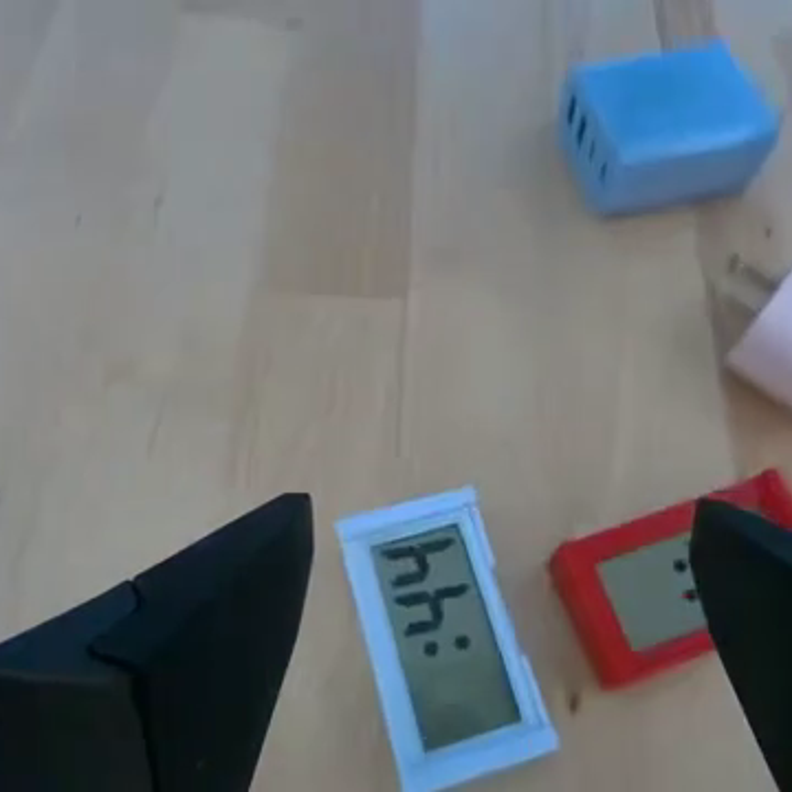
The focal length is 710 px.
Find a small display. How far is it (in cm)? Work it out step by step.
Position in the image: (445, 639)
Endpoints: (372, 659), (508, 622)
Span in the image = √((508 − 372)² + (659 − 622)²) = 141 px
True span ≈ 3.5 cm
Depth = focal length × true span / span in the image = 710 × 3.5 / 141 = 17.6 cm
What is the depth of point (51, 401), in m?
0.204
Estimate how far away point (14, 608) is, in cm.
17.8
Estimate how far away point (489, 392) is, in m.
0.212
